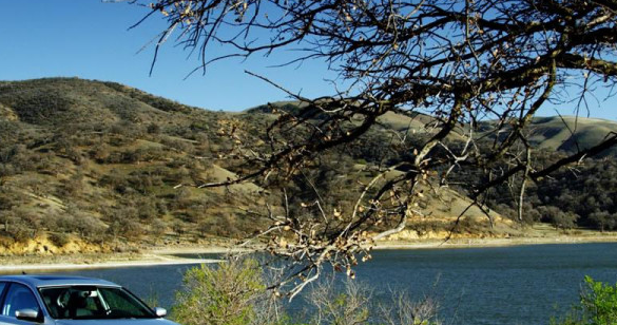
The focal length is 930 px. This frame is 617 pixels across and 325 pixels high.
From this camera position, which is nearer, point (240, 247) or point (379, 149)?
point (240, 247)

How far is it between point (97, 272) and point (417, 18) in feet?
221

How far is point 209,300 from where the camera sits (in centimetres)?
2696

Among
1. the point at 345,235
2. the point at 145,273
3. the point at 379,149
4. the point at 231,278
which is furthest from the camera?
the point at 145,273

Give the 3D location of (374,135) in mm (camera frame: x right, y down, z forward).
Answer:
(531, -216, 7374)

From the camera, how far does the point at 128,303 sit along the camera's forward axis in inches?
482

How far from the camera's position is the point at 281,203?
7.22m

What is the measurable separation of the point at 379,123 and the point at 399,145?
0.41m

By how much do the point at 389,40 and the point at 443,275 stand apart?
6054 cm

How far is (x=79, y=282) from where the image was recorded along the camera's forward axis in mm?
12039

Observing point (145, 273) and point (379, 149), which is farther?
point (145, 273)

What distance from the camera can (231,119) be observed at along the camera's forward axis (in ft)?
22.3

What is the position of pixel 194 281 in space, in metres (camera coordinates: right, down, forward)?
(-3.43, 3.57, 28.07)

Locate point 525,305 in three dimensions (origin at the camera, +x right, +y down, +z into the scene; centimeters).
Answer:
(1027, 674, 4386)

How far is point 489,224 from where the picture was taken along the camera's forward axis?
6.58 m

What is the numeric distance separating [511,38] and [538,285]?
51341mm

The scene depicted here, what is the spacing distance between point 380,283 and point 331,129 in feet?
161

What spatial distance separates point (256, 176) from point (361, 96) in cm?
104

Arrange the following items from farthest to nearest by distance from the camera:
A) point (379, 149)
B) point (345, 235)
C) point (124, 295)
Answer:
1. point (124, 295)
2. point (379, 149)
3. point (345, 235)

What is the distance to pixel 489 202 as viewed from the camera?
7.08 m

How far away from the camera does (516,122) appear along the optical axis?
6.17 meters

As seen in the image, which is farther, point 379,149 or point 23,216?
point 23,216

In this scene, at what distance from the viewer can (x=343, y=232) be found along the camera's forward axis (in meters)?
6.02
